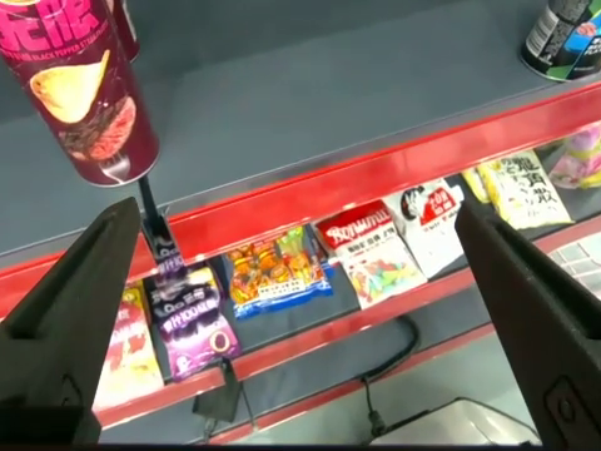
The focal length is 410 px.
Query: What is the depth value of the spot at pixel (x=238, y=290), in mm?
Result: Somewhere near 648 millimeters.
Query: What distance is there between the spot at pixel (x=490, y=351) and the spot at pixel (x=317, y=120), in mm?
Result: They're about 1061 millimeters apart.
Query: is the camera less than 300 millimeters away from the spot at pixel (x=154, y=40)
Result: no
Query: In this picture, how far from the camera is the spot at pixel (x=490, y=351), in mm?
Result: About 1159 millimeters.
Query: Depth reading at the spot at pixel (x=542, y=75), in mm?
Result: It's 362 millimeters away.
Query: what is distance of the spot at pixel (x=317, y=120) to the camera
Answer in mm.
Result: Its depth is about 328 millimeters.
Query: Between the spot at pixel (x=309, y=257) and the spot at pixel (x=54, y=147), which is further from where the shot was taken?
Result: I think the spot at pixel (x=309, y=257).
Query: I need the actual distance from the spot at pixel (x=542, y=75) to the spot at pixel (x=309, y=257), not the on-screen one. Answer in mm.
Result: Somewhere around 416 millimeters.
